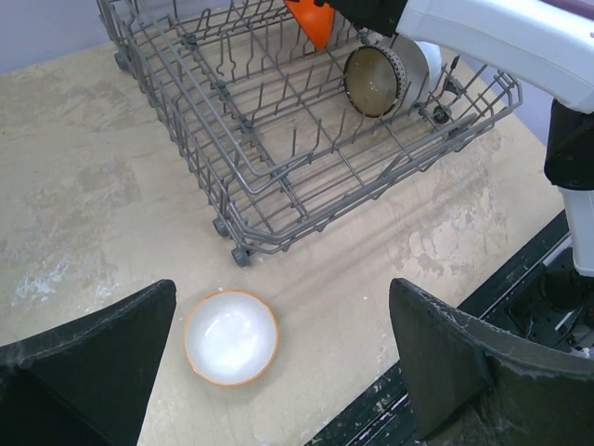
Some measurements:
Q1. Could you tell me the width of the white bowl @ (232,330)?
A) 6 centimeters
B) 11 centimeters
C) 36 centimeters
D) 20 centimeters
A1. B

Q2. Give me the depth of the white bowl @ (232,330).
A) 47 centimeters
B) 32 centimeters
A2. A

